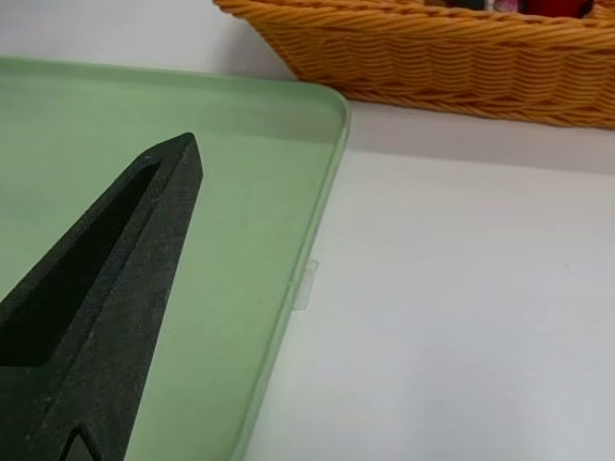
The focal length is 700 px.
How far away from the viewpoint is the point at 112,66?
473mm

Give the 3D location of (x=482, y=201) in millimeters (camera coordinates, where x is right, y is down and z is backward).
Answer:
(97, -16, -374)

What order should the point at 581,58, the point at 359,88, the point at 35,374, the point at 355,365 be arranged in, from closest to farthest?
the point at 35,374, the point at 355,365, the point at 581,58, the point at 359,88

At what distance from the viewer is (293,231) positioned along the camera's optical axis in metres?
0.371

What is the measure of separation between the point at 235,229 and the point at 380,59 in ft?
0.414

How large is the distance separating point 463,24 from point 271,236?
147mm

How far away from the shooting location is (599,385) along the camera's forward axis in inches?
11.43

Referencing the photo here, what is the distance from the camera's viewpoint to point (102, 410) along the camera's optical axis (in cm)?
9.1

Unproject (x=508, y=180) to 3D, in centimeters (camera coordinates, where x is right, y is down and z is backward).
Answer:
(11.5, -2.9, -38.3)

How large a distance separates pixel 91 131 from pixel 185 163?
0.346 metres

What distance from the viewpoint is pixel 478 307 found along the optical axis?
0.326m

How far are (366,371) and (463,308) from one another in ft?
0.186

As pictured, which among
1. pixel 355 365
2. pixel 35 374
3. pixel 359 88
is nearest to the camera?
pixel 35 374

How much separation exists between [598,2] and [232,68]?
26.7cm

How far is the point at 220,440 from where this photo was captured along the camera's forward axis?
0.296 m

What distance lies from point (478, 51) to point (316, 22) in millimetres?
88

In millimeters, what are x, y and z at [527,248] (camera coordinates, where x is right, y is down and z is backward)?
(114, 9, -347)

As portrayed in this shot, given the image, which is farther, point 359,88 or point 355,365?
point 359,88

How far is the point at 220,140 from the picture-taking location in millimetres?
428

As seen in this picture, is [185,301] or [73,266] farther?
[185,301]

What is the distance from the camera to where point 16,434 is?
0.074 m

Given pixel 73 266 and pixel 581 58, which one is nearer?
pixel 73 266

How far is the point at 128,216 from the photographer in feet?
0.349
